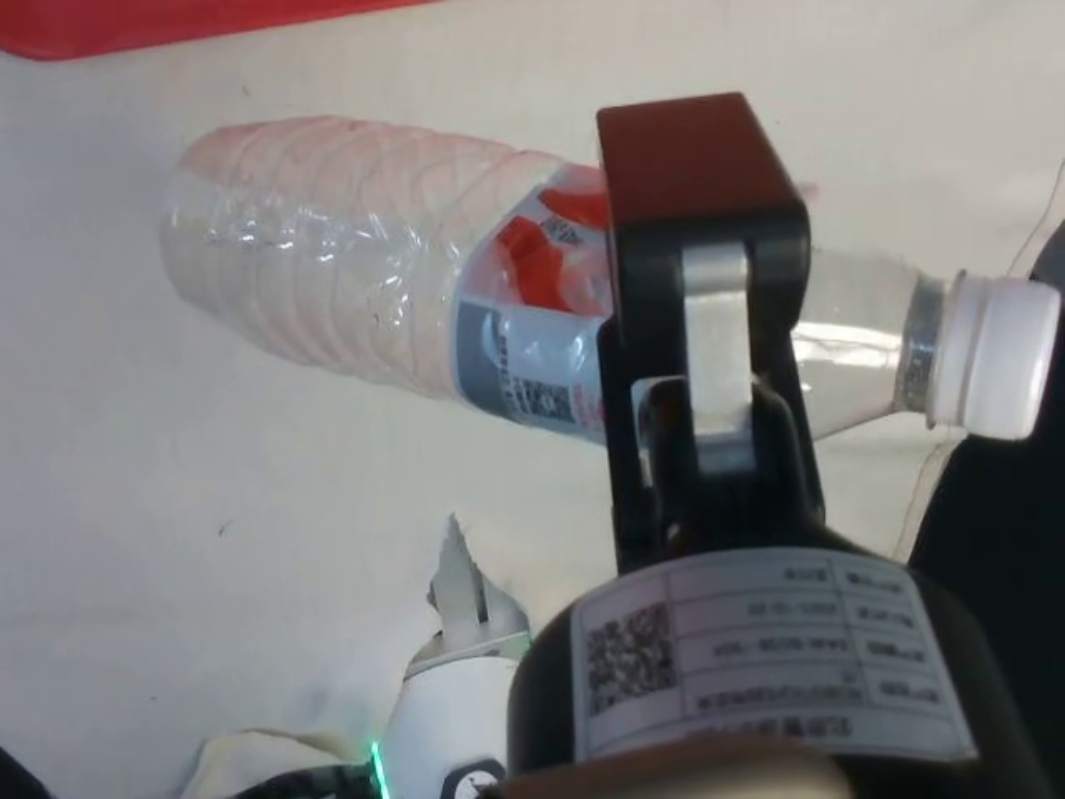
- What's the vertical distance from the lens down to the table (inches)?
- 16.9 inches.
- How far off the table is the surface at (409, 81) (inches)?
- 0.0 inches.
